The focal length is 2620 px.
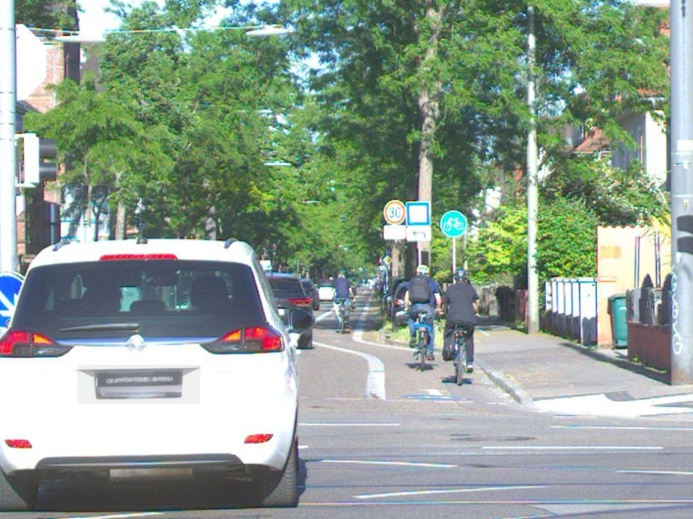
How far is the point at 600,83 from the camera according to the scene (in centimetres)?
6561

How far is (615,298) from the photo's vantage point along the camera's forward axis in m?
54.1

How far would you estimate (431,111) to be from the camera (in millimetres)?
78350

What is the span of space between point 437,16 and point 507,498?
168ft

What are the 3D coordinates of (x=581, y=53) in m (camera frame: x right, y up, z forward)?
(6.00, 5.24, 66.72)

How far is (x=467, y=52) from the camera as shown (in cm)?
6296

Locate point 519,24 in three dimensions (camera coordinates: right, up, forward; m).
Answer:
(4.15, 5.63, 63.01)

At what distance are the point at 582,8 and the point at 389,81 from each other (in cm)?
1010

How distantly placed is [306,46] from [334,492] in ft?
164

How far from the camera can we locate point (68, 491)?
1554 centimetres

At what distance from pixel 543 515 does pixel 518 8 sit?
169ft

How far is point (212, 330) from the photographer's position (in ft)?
48.2

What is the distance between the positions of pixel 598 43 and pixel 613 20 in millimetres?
5733

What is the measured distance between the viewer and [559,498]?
16.8 metres

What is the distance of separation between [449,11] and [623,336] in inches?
741

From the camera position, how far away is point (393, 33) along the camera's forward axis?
3094 inches

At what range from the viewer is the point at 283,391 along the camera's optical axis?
14850 mm

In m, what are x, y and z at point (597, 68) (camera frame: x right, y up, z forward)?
(6.30, 4.78, 65.77)
